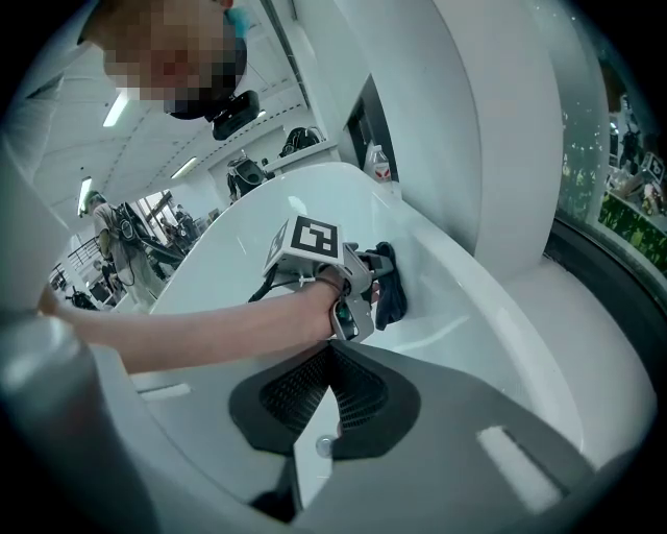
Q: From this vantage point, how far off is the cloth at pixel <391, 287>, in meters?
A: About 0.249 m from the camera.
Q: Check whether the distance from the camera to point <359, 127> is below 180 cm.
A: yes
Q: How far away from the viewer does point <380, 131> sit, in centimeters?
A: It's roughly 77.2 cm from the lens.
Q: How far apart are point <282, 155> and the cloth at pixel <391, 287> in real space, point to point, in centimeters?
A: Roughly 153.6 cm.
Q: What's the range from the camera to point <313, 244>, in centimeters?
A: Roughly 16.5 cm from the viewpoint.
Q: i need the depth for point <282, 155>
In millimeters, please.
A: Point <282, 155> sits about 1243 mm away.
